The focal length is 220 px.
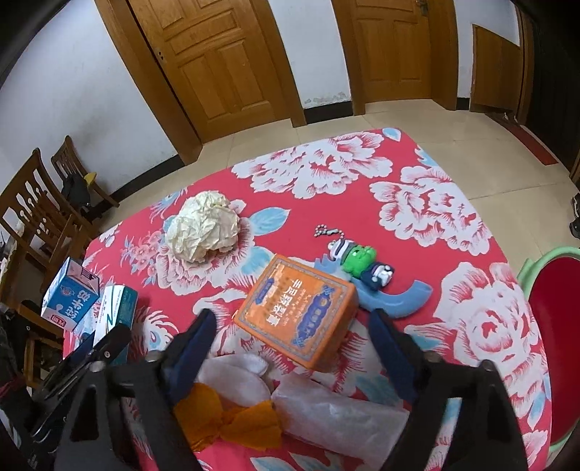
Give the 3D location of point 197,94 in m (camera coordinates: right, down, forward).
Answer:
(-0.725, -1.224, 1.291)

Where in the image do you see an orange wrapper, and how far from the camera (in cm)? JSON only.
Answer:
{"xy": [232, 420], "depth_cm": 8.3}

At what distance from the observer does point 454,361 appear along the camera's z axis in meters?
0.097

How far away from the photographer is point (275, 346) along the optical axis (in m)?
0.093

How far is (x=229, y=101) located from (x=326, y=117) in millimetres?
756

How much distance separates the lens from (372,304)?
12.2cm

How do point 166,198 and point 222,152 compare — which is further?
point 222,152

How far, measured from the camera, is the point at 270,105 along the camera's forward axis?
4.679ft

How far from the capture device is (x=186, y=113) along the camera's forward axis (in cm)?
142.2

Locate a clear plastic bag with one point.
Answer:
(337,416)

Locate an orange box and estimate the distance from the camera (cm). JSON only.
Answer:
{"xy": [301, 311], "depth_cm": 9.9}

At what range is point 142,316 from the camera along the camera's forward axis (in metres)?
0.179

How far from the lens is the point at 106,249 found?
0.270 m

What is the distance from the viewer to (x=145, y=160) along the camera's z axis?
4.705 ft

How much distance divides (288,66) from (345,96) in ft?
1.492

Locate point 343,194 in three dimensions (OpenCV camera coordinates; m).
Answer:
(0.048, -0.052, 0.194)

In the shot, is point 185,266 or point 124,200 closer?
point 185,266

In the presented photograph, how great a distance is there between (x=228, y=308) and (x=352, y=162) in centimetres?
18.7

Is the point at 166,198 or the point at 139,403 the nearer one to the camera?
the point at 139,403

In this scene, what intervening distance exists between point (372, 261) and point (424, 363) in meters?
0.081

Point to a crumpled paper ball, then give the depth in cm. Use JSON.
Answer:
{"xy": [203, 232], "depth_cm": 16.3}
